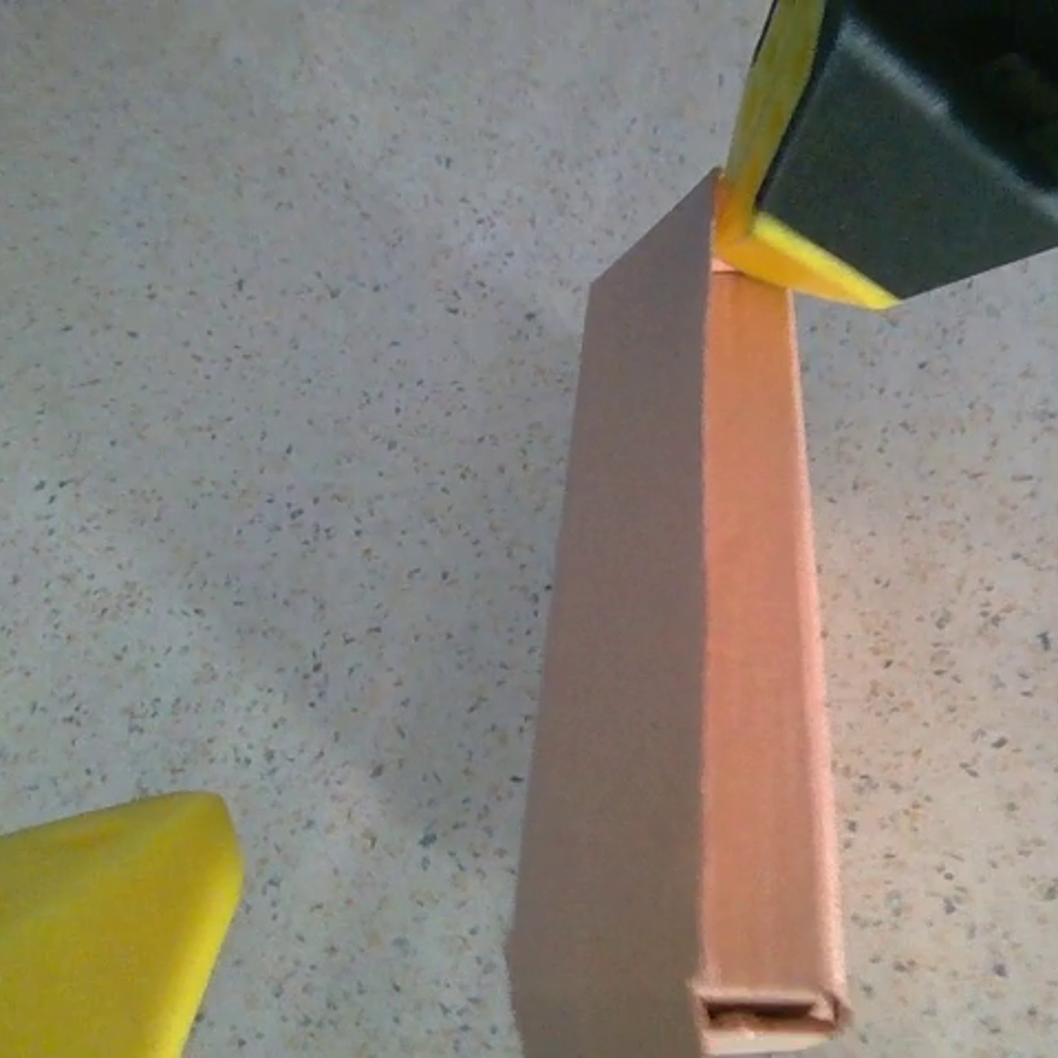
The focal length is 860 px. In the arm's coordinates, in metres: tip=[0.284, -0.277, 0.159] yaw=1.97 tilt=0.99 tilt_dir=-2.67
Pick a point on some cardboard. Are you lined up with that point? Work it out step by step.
Cardboard: pixel (660, 541)
Spot straight below the gripper: (724, 938)
Offset right in the image ~ -0.004 m
Offset up in the image ~ 0.057 m
Image right, in the arm's axes = (cos(yaw), sin(yaw)) = (cos(1.97), sin(1.97)) = (-0.389, 0.921)
Image up, in the arm's axes = (-sin(yaw), cos(yaw)) = (-0.921, -0.389)
Move = offset right * image right + offset up * image up = -0.004 * (-0.389, 0.921) + 0.057 * (-0.921, -0.389) = (-0.051, -0.026) m
Goal = tip + move = (0.284, -0.277) + (-0.051, -0.026) = (0.233, -0.303) m
Distance to move = sqrt((-0.051)**2 + (-0.026)**2) = 0.057 m
Lined up (within 0.02 m)? 0.057 >= 0.02, so no
